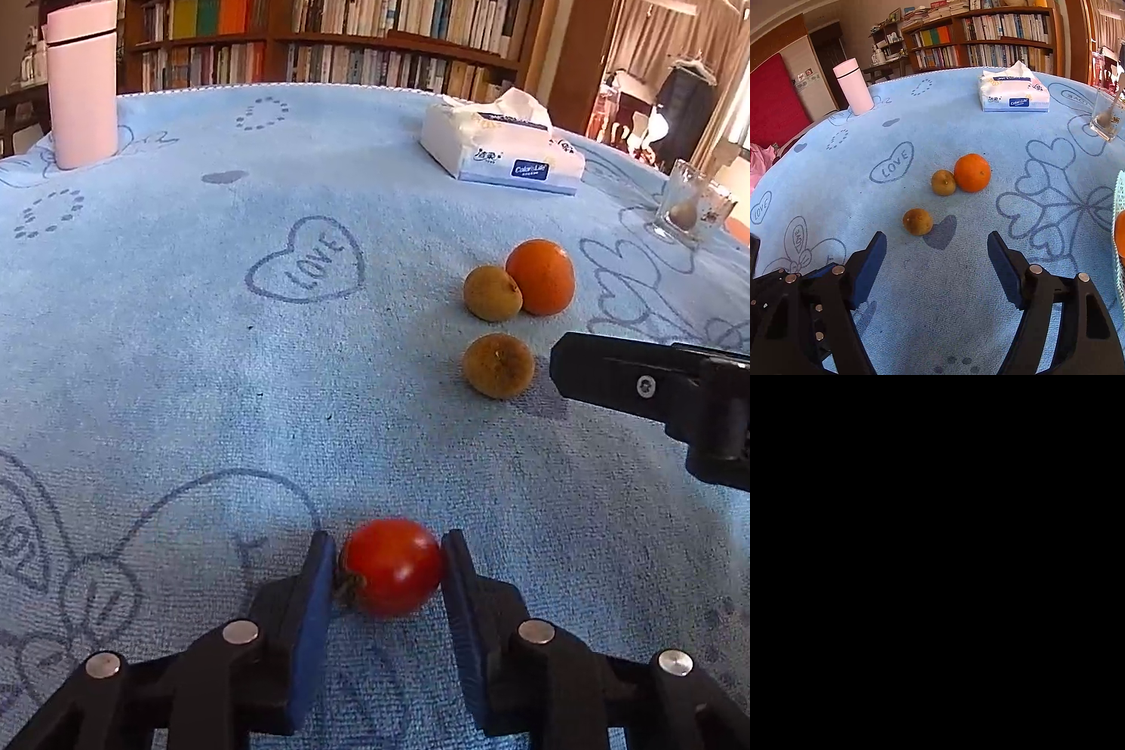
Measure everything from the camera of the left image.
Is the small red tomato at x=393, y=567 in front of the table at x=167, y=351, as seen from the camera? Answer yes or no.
yes
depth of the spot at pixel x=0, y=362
15 cm
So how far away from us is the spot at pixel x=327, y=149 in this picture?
36 cm
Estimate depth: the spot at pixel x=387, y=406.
17 cm
